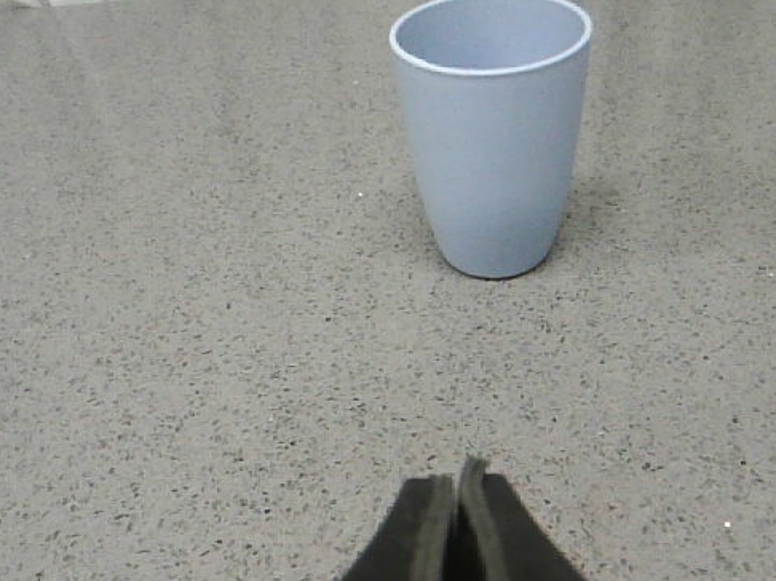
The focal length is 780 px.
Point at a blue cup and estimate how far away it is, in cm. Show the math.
Position in the image: (492, 131)
Edges: (409, 138), (577, 138)
Size in the image = 577 - 409 = 168 px
Actual size ≈ 6.8 cm
Distance from the camera = focal length * actual size / size in the image = 780 * 6.8 / 168 = 31.6 cm
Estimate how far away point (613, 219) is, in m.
0.387
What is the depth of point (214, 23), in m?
0.599
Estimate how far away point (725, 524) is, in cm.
26.1
